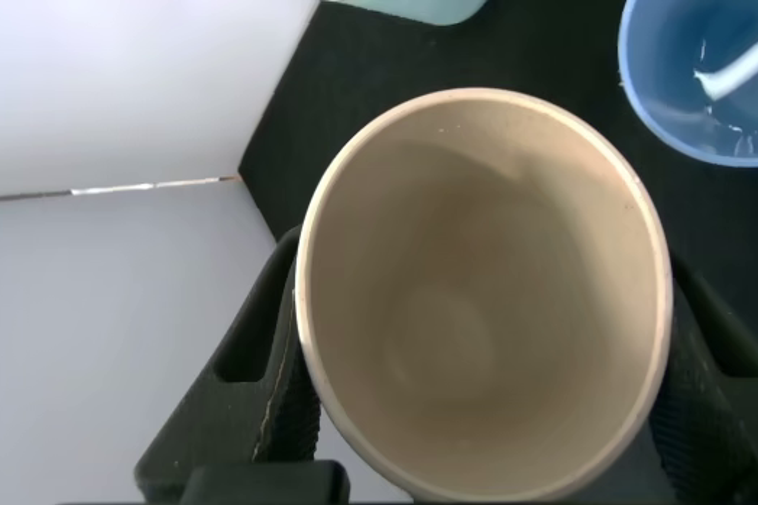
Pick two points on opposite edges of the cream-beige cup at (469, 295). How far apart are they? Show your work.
Physical size ≈ 6.6 cm
Opposite edges: (295, 295), (671, 295)
Size in the image = 671 − 295 = 376 px
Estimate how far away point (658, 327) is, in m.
0.08
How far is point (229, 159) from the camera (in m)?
0.49
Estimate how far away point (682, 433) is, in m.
0.08
